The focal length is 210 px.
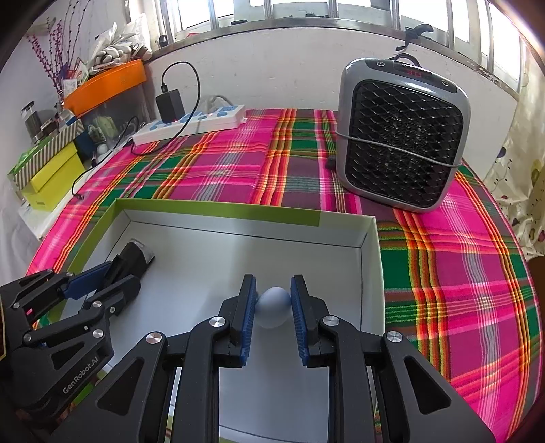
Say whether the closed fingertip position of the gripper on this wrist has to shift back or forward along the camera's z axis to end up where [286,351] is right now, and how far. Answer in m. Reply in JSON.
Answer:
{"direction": "back", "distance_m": 0.019}

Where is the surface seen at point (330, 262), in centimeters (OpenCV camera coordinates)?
(4.3, 2.4, 14.6)

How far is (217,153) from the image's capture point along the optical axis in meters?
0.279

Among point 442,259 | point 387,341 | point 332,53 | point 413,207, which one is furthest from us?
point 332,53

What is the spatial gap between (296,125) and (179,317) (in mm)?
326

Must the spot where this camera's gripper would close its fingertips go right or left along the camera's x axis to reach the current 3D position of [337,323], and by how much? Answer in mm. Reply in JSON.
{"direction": "right", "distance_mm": 26}

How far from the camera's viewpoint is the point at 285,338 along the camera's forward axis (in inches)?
4.54

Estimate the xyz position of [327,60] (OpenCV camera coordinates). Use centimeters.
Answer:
(11.9, -35.4, 32.5)

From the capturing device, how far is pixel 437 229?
156mm

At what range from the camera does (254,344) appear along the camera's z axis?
0.114 meters

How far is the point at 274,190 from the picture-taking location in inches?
8.25

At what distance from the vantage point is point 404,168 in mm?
141

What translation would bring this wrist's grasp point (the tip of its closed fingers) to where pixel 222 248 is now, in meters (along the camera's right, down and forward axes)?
(-0.040, -0.021, 0.035)

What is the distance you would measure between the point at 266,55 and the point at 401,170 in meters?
0.410

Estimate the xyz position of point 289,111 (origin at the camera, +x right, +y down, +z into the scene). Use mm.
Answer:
(37, -242, 383)

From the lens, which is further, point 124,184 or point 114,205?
point 124,184

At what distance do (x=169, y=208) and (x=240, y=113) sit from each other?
26.5cm

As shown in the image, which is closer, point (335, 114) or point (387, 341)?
point (387, 341)

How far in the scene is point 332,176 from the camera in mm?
220

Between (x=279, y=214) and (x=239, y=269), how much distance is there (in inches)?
1.94

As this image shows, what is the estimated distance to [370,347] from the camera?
0.065 meters

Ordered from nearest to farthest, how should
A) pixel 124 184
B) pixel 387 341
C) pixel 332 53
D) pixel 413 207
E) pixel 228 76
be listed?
pixel 387 341 < pixel 413 207 < pixel 124 184 < pixel 332 53 < pixel 228 76

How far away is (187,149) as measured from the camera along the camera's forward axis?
30.3cm

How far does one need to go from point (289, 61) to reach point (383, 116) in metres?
0.360

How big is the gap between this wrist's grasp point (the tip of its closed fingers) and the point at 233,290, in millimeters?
30

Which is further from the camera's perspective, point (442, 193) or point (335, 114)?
point (335, 114)
